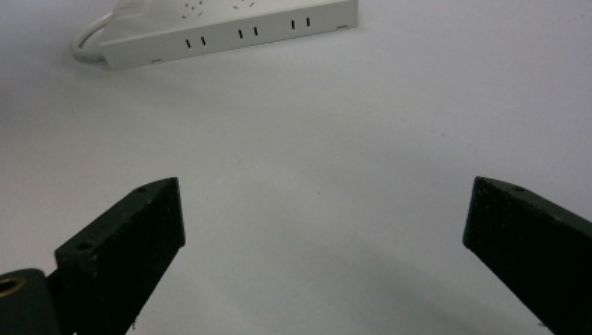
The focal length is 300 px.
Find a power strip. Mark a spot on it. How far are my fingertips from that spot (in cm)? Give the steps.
Where the fingertips would meet: at (319, 185), depth ≈ 11.2 cm
Power strip: at (159, 31), depth ≈ 24.0 cm
Ahead = object depth − fingertip depth = 24.0 − 11.2 = 12.8 cm
Right of the fingertips ≈ -11.7 cm
Down from the fingertips ≈ -11.5 cm
Distance = √(ahead² + right² + down²) = √(12.8² + (-11.7)² + (-11.5)²) = 20.8 cm
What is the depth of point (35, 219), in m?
0.166
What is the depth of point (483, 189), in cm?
8.5
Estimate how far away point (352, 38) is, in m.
0.247
